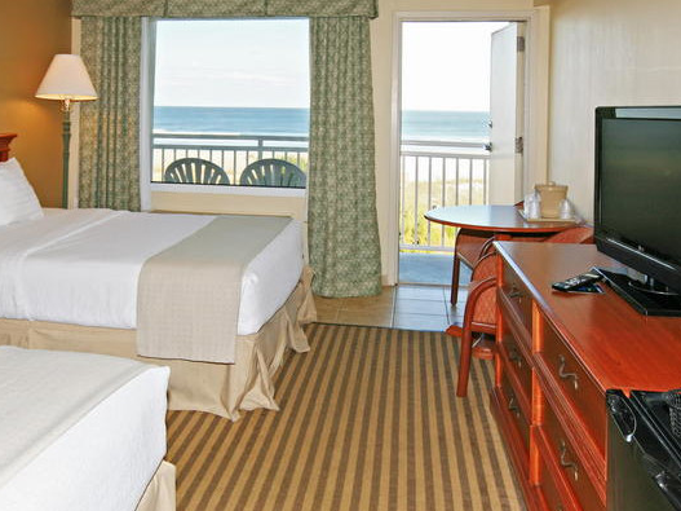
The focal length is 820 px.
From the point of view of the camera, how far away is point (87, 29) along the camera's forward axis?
253 inches

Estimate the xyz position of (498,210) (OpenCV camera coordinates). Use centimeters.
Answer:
(103, -29, 548)

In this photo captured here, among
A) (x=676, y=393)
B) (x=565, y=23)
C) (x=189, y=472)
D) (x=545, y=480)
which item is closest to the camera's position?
(x=676, y=393)

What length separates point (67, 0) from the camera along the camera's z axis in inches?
252

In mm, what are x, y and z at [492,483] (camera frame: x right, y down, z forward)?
(569, 853, 3084)

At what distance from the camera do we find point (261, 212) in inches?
263

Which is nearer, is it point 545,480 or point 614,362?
point 614,362

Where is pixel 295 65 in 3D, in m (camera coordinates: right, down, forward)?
(-0.38, -1.56, 6.76)

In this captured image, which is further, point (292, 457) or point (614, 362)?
point (292, 457)

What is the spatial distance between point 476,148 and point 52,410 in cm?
862

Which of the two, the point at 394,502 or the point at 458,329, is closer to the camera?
the point at 394,502

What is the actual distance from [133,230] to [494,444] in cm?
233

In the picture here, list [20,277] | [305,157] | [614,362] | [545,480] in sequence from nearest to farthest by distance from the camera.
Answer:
[614,362]
[545,480]
[20,277]
[305,157]

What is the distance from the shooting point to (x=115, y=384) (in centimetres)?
195

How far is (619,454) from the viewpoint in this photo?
1452 millimetres

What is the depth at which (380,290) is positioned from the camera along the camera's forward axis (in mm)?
6430

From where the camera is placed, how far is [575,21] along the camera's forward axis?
5307 mm

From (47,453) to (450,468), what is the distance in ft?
6.51

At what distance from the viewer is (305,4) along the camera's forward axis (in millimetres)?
6199

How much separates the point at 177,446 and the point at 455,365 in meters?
1.87

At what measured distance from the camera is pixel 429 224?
27.4ft

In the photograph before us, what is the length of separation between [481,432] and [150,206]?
4.00 metres

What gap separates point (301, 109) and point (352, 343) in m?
2.61
